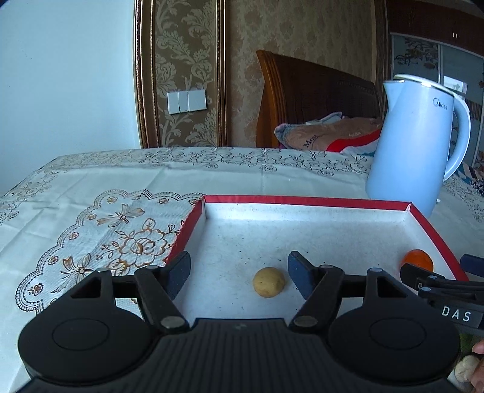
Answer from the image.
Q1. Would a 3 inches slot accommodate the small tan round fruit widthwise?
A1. yes

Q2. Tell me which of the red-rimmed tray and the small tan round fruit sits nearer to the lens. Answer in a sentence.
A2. That's the small tan round fruit.

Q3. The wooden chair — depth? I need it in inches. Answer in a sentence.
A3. Its depth is about 49.7 inches.

